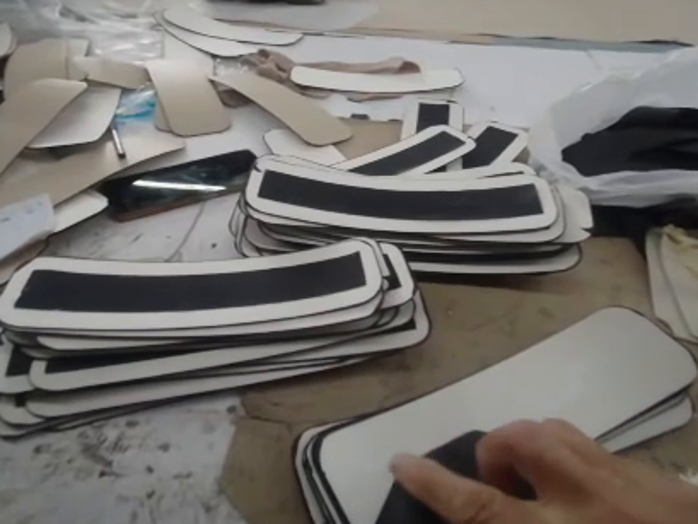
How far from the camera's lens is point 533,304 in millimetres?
457

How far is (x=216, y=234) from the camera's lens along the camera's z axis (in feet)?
1.655

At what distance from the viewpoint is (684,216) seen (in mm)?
512

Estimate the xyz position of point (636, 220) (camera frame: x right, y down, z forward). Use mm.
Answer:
(281, -54, 530)

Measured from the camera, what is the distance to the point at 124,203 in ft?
1.713

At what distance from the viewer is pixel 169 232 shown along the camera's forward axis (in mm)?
504

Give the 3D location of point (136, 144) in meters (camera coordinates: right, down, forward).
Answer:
(-0.245, -0.177, 0.591)

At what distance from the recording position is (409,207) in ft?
1.411

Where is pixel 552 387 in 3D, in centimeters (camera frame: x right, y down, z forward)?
(12.8, 10.1, 37.6)

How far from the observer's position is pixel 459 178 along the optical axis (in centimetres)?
45.1

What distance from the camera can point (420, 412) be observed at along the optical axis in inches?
14.38

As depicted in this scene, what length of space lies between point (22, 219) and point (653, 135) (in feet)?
2.148

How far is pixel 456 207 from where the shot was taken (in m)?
0.432
